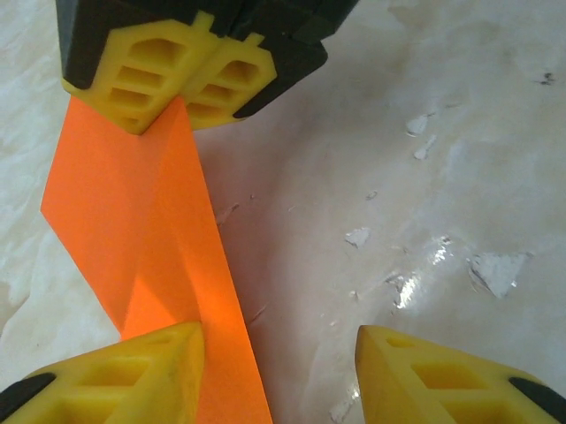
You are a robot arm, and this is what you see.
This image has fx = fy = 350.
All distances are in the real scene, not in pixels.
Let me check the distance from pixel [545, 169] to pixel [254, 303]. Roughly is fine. 10 centimetres
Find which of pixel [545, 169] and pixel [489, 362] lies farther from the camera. pixel [545, 169]
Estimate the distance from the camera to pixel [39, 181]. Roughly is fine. 19 centimetres
